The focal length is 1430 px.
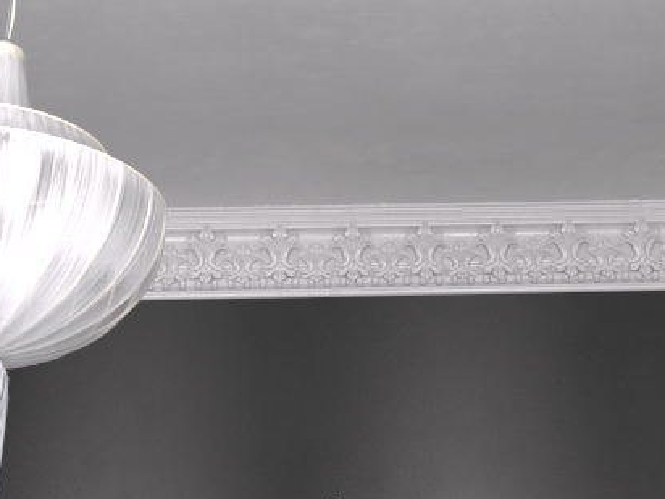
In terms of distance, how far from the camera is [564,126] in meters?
5.65

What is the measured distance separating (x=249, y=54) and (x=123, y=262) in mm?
2233

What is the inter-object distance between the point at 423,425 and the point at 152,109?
175 cm

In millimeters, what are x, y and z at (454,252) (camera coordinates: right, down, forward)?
(540, 14, 6313)

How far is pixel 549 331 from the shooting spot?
20.4 feet

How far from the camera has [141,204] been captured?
3079 mm

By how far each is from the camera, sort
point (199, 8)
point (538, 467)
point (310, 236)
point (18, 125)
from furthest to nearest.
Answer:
point (310, 236) > point (538, 467) > point (199, 8) > point (18, 125)

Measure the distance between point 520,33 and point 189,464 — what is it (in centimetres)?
233

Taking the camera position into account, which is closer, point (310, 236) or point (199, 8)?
point (199, 8)

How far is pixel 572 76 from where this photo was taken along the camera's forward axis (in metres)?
5.29

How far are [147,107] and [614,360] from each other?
2255mm

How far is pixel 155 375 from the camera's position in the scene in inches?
245

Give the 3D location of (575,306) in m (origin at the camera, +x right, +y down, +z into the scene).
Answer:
(1.07, 0.25, 6.24)

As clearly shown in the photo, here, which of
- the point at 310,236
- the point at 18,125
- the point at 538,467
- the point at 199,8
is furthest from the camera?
the point at 310,236

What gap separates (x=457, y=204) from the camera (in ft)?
20.8

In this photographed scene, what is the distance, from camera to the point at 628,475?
5.94m

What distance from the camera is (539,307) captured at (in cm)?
625

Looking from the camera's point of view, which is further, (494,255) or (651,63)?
(494,255)

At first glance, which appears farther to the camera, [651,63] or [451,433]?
[451,433]

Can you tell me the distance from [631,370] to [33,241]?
148 inches

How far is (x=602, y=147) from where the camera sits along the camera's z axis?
5.82m

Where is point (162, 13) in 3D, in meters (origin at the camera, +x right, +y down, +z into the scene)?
(-0.58, -0.80, 4.94)

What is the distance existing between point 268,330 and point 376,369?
502 mm
